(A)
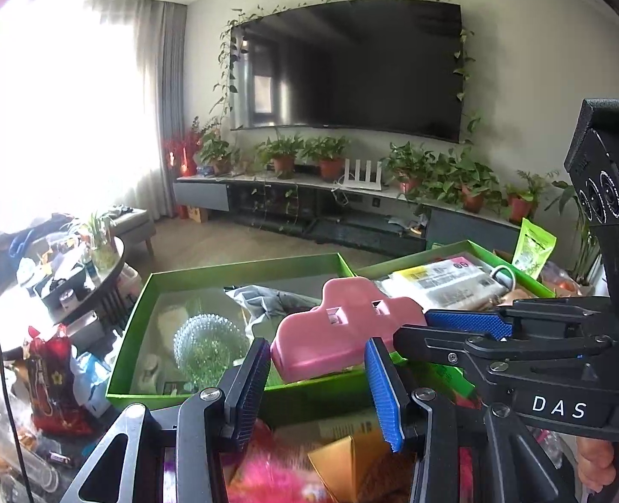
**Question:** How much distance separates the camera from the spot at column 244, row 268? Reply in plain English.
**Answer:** Its depth is about 0.36 m.

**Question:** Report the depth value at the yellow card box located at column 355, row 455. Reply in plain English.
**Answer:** I'd say 0.12 m.

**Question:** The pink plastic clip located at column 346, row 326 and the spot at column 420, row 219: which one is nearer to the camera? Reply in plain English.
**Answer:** The pink plastic clip located at column 346, row 326, by the look of it.

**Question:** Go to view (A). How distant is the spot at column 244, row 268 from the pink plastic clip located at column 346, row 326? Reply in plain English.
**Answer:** They're about 0.25 m apart.

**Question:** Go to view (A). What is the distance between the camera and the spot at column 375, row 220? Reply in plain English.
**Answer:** It's roughly 1.62 m from the lens.

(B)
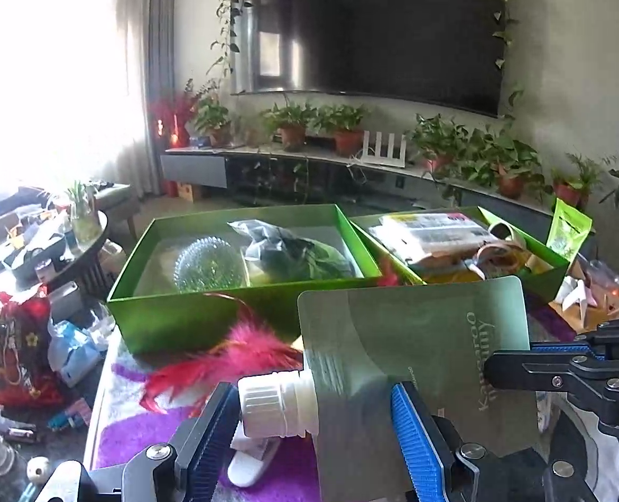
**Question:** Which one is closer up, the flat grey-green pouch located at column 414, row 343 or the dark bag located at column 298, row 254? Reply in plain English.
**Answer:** Should be the flat grey-green pouch.

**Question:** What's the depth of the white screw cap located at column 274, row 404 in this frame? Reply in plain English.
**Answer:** Roughly 0.11 m.

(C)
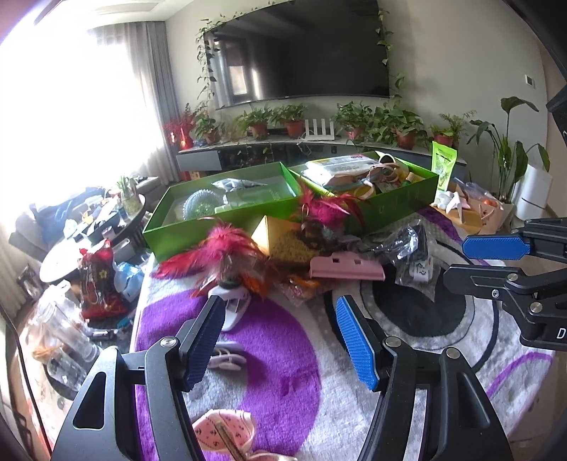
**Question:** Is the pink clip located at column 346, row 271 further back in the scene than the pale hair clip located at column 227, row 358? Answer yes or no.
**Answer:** yes

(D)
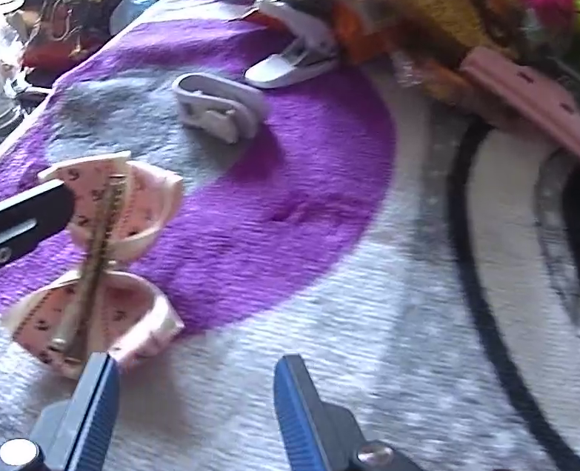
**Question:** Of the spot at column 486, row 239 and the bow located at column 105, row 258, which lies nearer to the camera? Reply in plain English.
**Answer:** Looks like the bow located at column 105, row 258.

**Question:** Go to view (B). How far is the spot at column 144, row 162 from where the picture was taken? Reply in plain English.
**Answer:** I'd estimate 2.60 m.

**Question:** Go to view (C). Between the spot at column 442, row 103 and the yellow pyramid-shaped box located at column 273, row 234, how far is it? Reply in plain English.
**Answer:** I get 1.70 m.

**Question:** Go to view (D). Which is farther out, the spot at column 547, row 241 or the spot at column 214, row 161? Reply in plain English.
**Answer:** The spot at column 214, row 161 is farther.

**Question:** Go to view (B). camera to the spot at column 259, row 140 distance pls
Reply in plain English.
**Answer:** Somewhere near 2.07 m.

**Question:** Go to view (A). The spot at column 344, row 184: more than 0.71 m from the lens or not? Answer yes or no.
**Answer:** yes

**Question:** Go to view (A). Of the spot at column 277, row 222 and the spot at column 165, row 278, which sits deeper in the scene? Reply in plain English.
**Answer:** The spot at column 277, row 222 is further.

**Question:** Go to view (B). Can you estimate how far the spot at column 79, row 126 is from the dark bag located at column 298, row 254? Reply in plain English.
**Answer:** The distance is about 2.62 m.

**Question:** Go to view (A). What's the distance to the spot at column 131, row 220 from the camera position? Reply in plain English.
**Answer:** I'd estimate 1.43 m.

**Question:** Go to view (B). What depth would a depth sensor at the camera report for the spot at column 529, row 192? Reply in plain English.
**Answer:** I'd estimate 1.19 m.

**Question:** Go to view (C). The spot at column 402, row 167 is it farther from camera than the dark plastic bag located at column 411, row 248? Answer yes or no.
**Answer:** yes

